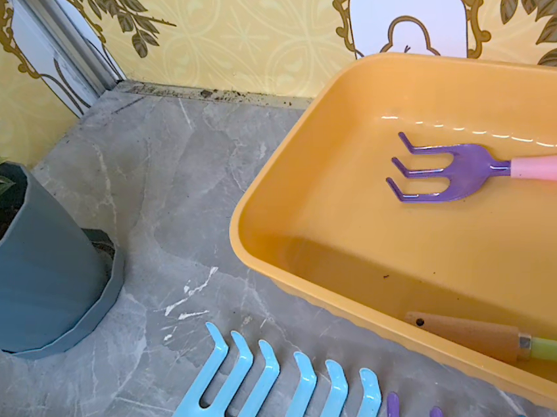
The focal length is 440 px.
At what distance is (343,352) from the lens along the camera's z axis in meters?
0.342

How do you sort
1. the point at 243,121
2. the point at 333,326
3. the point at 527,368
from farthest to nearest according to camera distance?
1. the point at 243,121
2. the point at 333,326
3. the point at 527,368

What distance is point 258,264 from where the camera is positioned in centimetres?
32.8

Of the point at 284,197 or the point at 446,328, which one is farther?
the point at 284,197

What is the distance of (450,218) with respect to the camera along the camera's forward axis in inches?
14.93

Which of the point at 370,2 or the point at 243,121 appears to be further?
the point at 243,121

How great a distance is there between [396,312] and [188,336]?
0.187 meters

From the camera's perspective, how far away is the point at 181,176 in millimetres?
556

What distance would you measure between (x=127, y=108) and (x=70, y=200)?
0.168 m

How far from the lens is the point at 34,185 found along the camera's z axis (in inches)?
15.83

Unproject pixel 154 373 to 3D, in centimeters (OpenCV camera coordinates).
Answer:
(-10.3, 13.4, 39.7)

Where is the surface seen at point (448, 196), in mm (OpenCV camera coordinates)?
(156, -10, 387)

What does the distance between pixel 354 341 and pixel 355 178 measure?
0.167m

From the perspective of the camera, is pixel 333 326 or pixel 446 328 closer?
pixel 446 328

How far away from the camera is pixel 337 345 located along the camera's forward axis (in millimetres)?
348

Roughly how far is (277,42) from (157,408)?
1.291 feet

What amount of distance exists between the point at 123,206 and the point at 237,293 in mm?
215

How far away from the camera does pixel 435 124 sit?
0.447 m

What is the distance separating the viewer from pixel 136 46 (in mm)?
698

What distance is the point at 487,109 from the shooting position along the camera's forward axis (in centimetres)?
40.8

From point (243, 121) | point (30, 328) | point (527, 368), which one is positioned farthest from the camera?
point (243, 121)

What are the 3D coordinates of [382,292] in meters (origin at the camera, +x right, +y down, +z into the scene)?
(0.089, 0.066, 0.359)

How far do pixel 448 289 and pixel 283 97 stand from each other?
33.9 cm
